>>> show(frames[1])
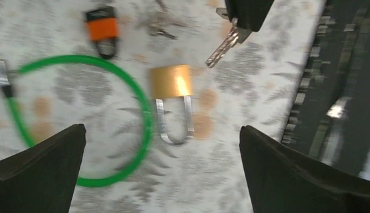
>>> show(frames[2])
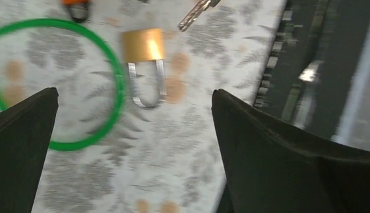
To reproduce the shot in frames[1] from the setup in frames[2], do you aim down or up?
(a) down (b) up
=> (b)
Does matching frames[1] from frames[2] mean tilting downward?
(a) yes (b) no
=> (b)
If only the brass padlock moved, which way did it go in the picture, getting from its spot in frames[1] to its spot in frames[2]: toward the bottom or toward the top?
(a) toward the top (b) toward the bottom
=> (a)
